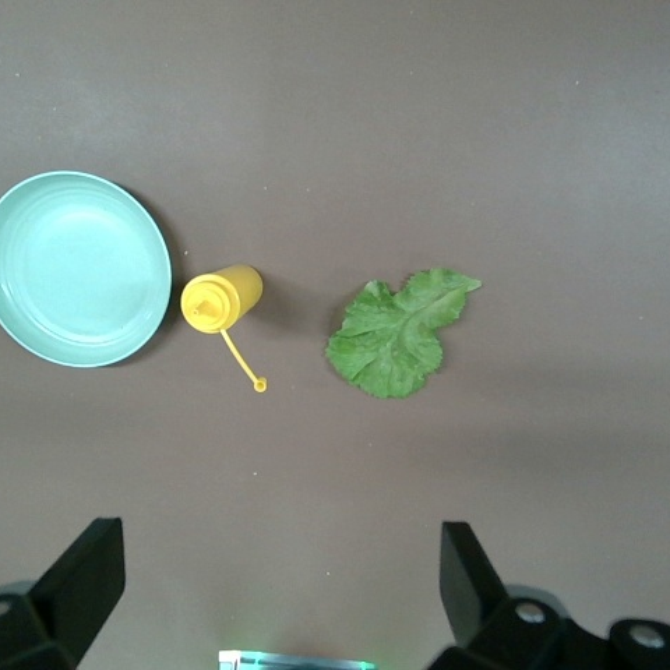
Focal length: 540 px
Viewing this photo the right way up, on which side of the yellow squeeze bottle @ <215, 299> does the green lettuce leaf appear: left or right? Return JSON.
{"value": "right"}
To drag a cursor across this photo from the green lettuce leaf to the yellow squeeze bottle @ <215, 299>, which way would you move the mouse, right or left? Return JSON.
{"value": "left"}
